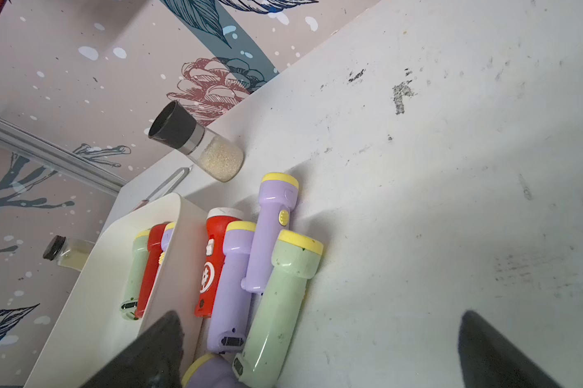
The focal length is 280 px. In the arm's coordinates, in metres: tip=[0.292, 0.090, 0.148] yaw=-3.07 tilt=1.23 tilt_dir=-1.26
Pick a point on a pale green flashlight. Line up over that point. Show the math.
Pale green flashlight: at (258, 362)
Where the gripper would land: (438, 369)
Offset right in the image ≈ -0.132 m
Offset up in the image ≈ 0.007 m
Image right, in the arm's axes = (cos(yaw), sin(yaw)) = (cos(-3.07), sin(-3.07)) = (-0.997, -0.072)
Image up, in the arm's axes = (-sin(yaw), cos(yaw)) = (0.072, -0.997)
Move = offset right * image right + offset up * image up = -0.132 * (-0.997, -0.072) + 0.007 * (0.072, -0.997) = (0.132, 0.003) m
Target = tip + move = (0.292, 0.090) + (0.132, 0.003) = (0.424, 0.093) m
Length of the move = sqrt(0.132^2 + 0.003^2) = 0.132 m
Lined up to begin with (within 0.02 m)? 0.132 >= 0.02, so no
